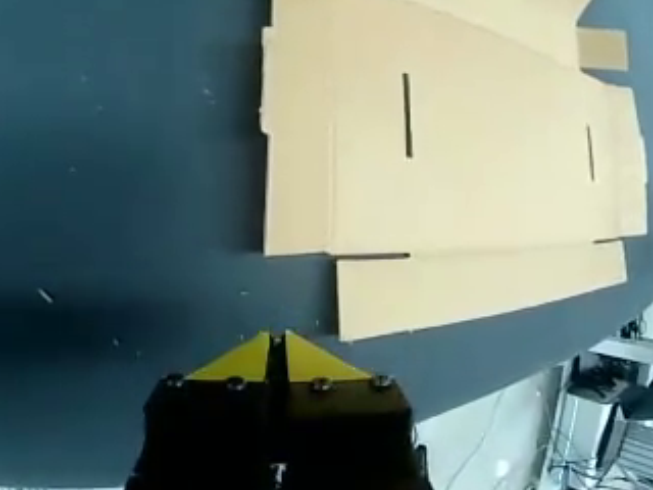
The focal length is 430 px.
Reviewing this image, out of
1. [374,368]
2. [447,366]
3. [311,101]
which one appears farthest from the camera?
[447,366]

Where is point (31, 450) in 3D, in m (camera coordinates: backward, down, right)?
(-0.137, 0.094, -0.120)

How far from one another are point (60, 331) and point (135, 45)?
12.0 cm

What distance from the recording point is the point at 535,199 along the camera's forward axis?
26.0cm

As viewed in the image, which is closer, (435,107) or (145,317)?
(145,317)

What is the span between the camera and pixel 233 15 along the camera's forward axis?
0.165 metres

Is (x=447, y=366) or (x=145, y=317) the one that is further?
(x=447, y=366)

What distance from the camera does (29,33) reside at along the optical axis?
0.126 meters

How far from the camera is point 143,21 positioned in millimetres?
148

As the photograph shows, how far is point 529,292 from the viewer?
0.257 m

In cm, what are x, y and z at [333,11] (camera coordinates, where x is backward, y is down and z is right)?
(-18.7, -11.3, 0.6)

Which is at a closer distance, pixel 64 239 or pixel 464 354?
pixel 64 239

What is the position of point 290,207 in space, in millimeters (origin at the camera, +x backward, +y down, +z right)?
(-176, -15, -15)

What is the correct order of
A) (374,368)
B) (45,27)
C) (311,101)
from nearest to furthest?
(45,27) < (311,101) < (374,368)

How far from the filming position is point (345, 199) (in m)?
0.195

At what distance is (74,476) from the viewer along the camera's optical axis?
145 millimetres

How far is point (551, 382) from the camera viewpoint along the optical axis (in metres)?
1.517

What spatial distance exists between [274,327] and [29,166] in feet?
0.396

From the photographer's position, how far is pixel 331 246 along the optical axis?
0.631ft

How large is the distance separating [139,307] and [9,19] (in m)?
0.132

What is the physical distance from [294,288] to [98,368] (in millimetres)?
90

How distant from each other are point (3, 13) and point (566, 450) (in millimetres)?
1959
